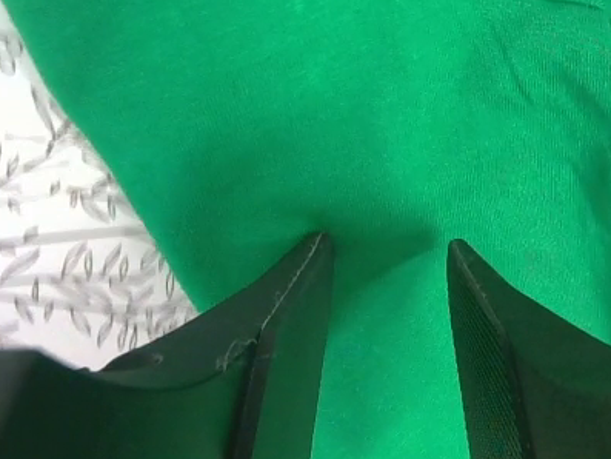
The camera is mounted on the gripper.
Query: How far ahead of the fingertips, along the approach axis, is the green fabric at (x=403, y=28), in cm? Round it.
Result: 4
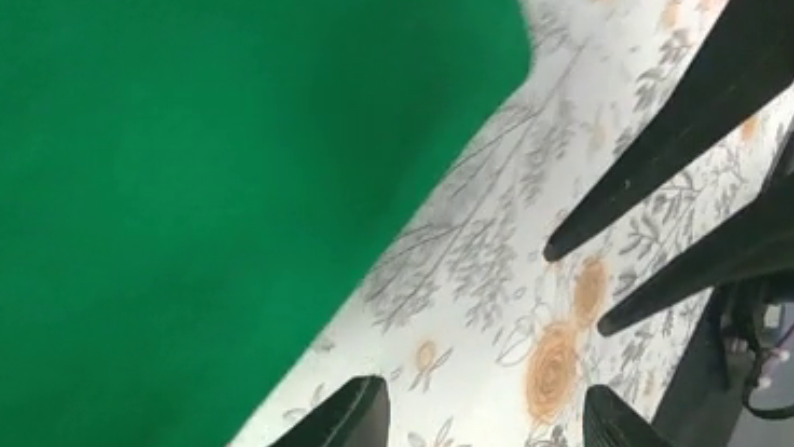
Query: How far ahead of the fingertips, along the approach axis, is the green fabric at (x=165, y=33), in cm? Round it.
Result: 5
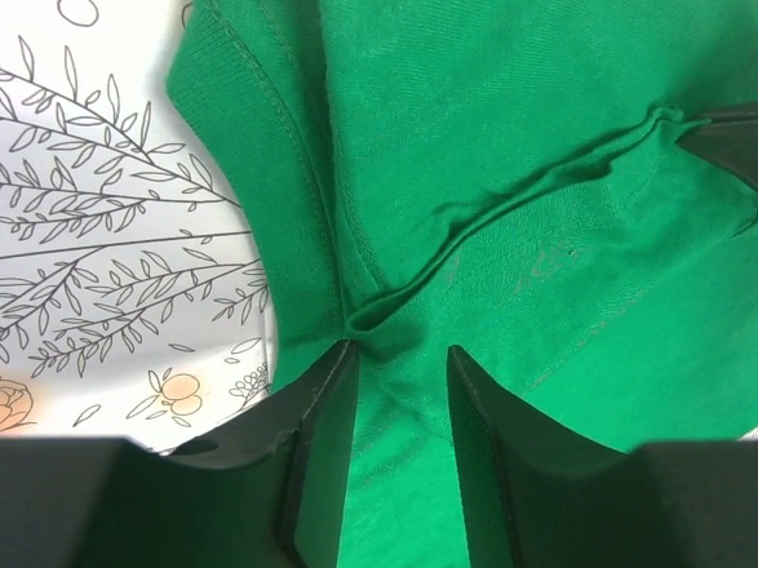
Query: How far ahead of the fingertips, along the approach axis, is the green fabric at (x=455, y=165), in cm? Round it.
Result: 4
